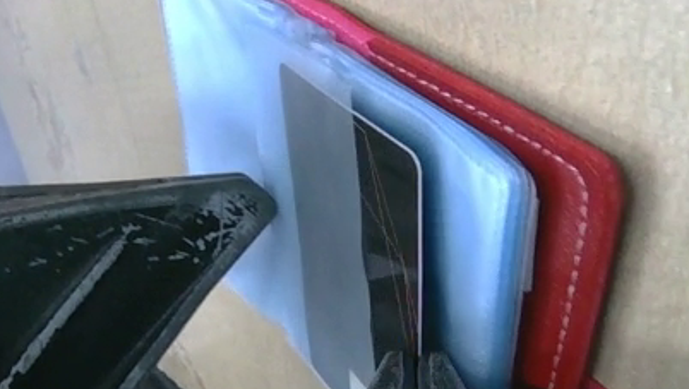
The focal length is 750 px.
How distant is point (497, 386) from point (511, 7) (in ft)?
0.205

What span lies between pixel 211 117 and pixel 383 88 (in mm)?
88

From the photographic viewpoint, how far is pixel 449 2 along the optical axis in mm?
124

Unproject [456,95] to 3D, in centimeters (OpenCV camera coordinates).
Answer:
(1.8, -1.6, 12.2)

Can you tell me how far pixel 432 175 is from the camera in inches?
4.89

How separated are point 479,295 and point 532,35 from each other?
0.042 m

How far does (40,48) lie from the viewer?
1.397ft

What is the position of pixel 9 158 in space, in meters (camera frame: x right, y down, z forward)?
(-0.299, -0.029, 0.713)

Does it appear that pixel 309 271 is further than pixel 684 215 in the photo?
Yes

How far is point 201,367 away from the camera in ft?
1.184

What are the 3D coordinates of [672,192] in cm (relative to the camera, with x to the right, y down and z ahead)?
(4.4, 0.0, 9.5)

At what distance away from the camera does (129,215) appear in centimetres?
17.7

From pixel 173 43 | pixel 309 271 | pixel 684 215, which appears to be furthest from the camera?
pixel 173 43

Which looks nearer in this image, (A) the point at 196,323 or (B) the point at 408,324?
(B) the point at 408,324

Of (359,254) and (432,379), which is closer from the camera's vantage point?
(432,379)

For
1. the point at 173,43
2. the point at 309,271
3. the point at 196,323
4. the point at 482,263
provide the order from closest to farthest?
the point at 482,263, the point at 309,271, the point at 173,43, the point at 196,323

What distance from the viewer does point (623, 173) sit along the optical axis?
10.2cm

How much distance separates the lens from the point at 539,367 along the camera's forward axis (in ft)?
0.396

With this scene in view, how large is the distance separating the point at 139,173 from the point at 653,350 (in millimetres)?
269

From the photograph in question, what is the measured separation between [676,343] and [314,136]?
85 mm

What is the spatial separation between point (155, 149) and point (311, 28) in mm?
162

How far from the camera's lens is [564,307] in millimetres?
112

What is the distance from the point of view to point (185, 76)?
0.701ft
